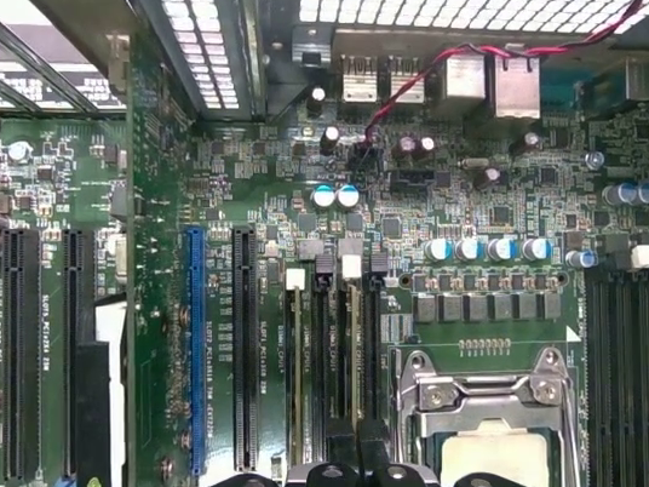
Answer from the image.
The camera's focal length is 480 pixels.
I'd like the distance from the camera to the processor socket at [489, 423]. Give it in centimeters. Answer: 18.6 cm from the camera.
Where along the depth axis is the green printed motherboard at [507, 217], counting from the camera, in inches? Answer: Somewhere near 7.7 in.
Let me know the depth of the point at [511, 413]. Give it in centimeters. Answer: Estimated at 18.6 cm.
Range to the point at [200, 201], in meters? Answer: Its depth is about 0.186 m.
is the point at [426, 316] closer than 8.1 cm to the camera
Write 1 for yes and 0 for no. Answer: 0
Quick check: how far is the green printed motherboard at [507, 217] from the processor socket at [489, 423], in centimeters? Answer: Around 8.3 cm.
